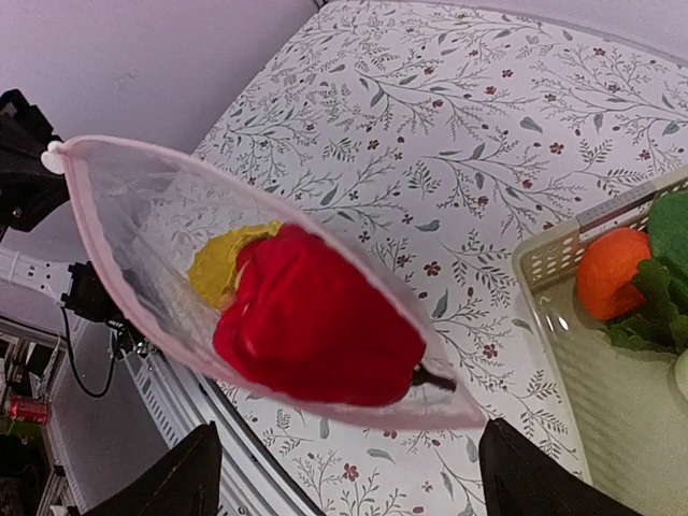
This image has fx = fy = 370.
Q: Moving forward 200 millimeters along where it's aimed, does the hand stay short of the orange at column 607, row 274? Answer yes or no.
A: no
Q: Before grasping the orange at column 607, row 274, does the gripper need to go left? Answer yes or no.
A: no
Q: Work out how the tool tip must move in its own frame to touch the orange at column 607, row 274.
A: 198 millimeters right, 23 millimeters down and 138 millimeters forward
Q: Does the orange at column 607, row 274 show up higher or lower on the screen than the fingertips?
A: higher
